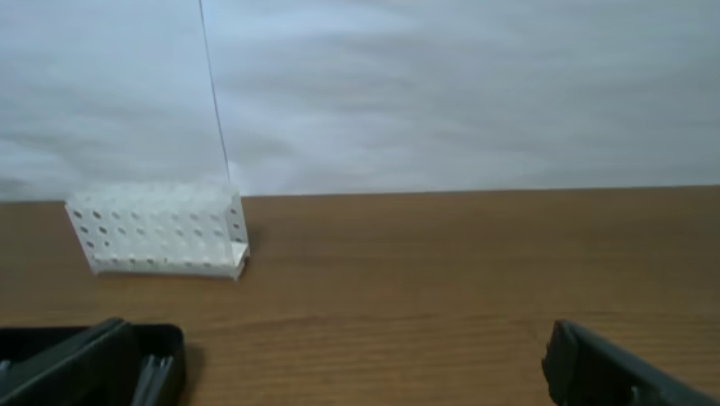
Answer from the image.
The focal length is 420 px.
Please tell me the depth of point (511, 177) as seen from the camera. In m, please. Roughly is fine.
0.62

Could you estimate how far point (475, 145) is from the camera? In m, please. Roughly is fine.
0.60

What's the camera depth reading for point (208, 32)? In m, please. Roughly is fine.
0.52

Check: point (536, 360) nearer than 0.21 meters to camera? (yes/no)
No.

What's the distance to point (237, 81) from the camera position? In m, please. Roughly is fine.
0.55

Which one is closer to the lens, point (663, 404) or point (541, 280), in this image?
point (663, 404)

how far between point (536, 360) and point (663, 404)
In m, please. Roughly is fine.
0.33

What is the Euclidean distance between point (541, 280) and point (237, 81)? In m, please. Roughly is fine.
0.44

